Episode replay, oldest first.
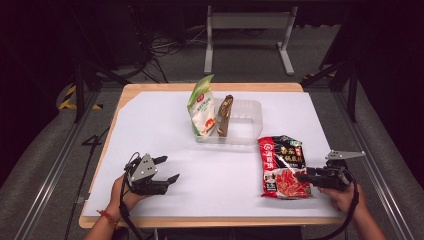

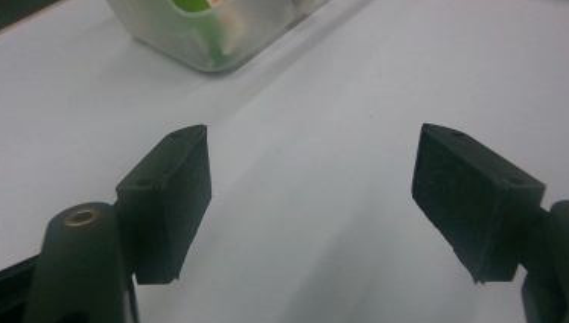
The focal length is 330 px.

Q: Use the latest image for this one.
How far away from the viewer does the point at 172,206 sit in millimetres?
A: 79 mm
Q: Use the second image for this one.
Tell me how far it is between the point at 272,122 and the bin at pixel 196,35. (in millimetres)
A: 73 mm
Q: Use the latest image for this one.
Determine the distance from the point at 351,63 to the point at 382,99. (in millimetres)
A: 43 mm
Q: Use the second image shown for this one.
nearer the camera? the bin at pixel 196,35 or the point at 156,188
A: The point at 156,188
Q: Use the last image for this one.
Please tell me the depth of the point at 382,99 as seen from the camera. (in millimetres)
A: 201 mm
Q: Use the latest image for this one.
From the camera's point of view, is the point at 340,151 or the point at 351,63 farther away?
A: The point at 351,63
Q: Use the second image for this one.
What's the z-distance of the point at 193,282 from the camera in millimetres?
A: 143 mm
